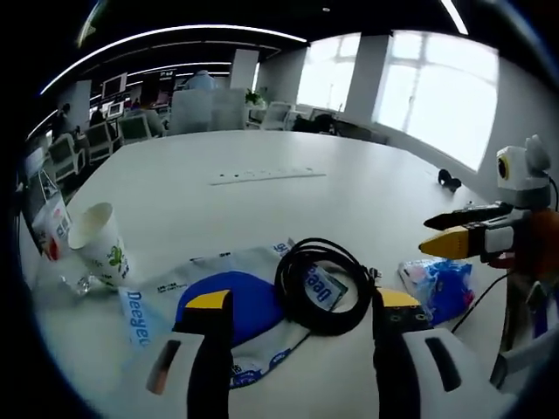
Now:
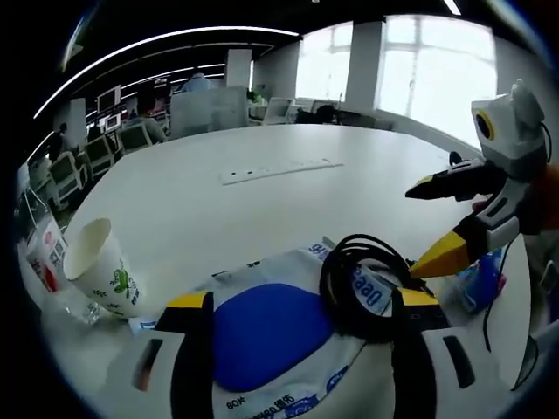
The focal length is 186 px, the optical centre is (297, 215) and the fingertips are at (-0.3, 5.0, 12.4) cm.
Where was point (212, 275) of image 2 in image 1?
[190, 259]
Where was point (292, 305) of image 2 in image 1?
[250, 292]
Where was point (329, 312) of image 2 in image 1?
[281, 302]
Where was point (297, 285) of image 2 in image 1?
[257, 275]
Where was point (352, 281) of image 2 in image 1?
[306, 278]
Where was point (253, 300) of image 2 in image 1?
[218, 284]
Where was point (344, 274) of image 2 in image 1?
[298, 271]
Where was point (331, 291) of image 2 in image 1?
[283, 284]
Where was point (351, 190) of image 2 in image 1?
[329, 200]
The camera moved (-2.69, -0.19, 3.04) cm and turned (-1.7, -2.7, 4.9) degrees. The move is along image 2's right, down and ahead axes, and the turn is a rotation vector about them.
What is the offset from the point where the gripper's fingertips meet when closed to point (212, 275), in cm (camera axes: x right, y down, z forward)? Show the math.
Same point in image 1: (190, 259)
Lens distortion: too large to triangulate
Depth by eye ≈ 14.8 cm
Right of the camera ≈ -7.6 cm
Down from the camera ≈ 5.4 cm
From the fingertips = (right, down, depth) − fingertips = (-7.6, 5.4, 14.8) − (-0.3, 5.0, 12.4) = (-7.3, 0.4, 2.4) cm
Between the fingers? no
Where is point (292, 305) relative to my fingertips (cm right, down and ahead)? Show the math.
Same point in image 1: (250, 292)
Lens distortion: too large to triangulate
Depth by eye ≈ 13.7 cm
Right of the camera ≈ -0.4 cm
Down from the camera ≈ 7.3 cm
From the fingertips = (right, down, depth) − fingertips = (-0.4, 7.3, 13.7) − (-0.3, 5.0, 12.4) = (-0.1, 2.3, 1.3) cm
Between the fingers? no
